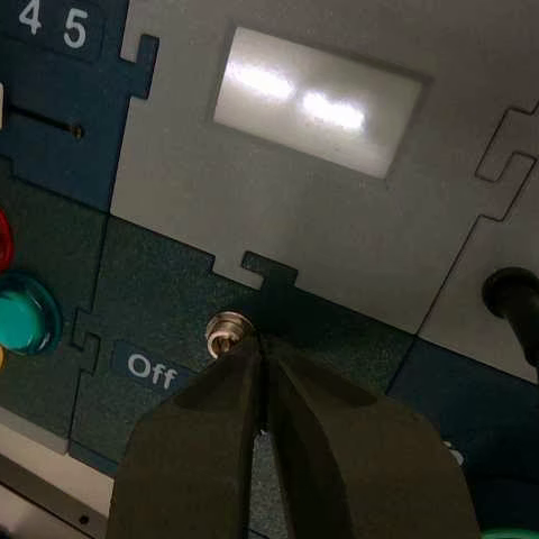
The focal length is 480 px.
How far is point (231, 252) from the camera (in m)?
0.14
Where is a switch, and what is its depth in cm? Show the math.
Position in the image: (227, 330)
Edges: (207, 344), (245, 316)
Span in the image = sqrt((245 - 207)^2 + (344 - 316)^2) = 47 px
True span: about 1.5 cm
Distance = focal length * true span / span in the image = 480 * 1.5 / 47 = 15.3 cm
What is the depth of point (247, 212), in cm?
13.7
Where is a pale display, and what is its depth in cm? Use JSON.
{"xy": [316, 99], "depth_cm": 12.1}
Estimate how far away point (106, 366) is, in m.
0.17
